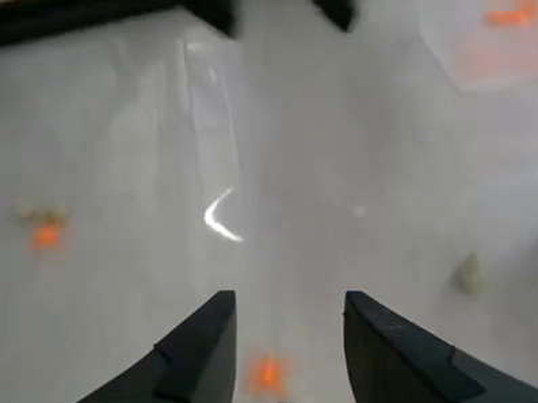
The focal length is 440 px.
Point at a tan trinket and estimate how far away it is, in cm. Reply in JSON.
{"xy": [465, 276], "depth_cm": 29.3}
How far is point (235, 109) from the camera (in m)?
0.406
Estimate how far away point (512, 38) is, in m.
0.410
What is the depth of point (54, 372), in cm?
29.2
